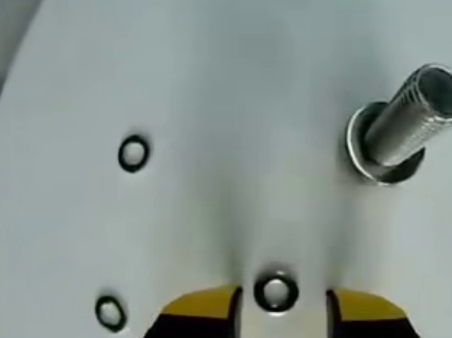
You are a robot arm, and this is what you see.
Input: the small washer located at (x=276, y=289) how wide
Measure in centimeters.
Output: 1.8 cm
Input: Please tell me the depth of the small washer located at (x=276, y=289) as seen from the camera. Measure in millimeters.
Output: 122 mm
